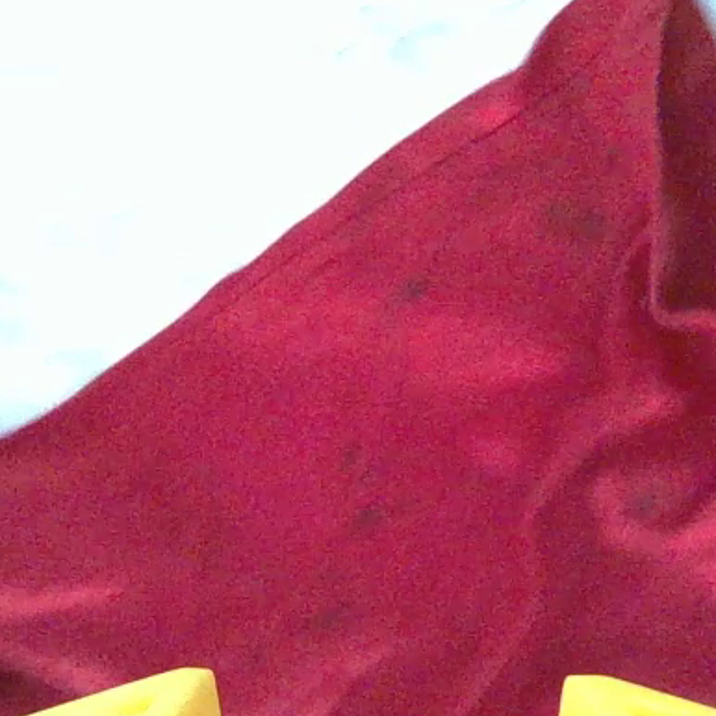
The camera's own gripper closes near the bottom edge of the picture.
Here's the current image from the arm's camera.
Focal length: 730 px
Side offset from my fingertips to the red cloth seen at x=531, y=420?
That's 4.6 centimetres right.
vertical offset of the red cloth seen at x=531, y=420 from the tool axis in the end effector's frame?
It's 2.7 centimetres down.
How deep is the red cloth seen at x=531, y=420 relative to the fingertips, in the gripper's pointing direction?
That'd be 15.1 centimetres.
